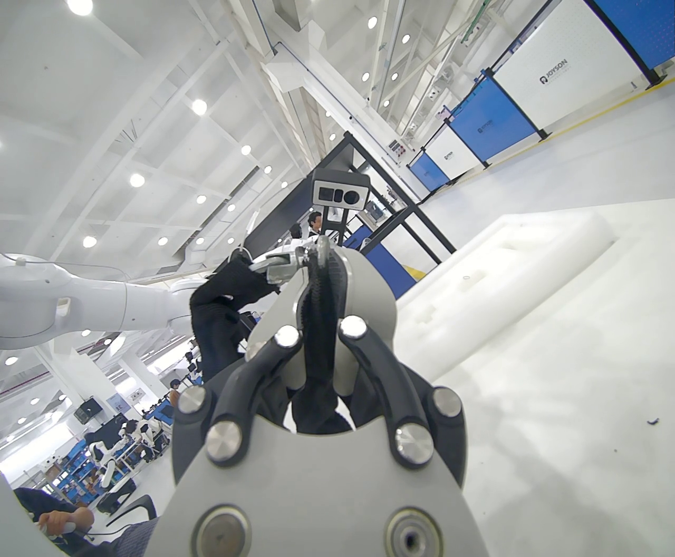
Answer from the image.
How far from the camera would you say the point at <568, 86> is (m)?
Answer: The camera sees the point at <568, 86> at a depth of 2.31 m.
If I'm looking through this camera, how far away is the point at <498, 80> (m)?
Answer: The camera is separated from the point at <498, 80> by 2.92 m.
Distance of the point at <166, 254> from the lens (m)?
Answer: Measured from the camera, the point at <166, 254> is 6.28 m away.
Camera-to-point at <434, 105> range (m)?
Answer: Looking through the camera, the point at <434, 105> is about 5.57 m away.
How far is the point at <208, 417> from where the picture was taken (m)?
Answer: The camera's distance to the point at <208, 417> comes out to 0.07 m.
When you look at this photo, can you tell me which of the two, the point at <457, 345> or the point at <234, 239>, is positioned farther away from the camera that took it?
Answer: Of the pair the point at <457, 345> and the point at <234, 239>, the one farther out is the point at <234, 239>.
Straight-line distance, the point at <166, 254> to the point at <568, 86> (m)?
Answer: The direct distance between the point at <166, 254> and the point at <568, 86> works out to 7.70 m.
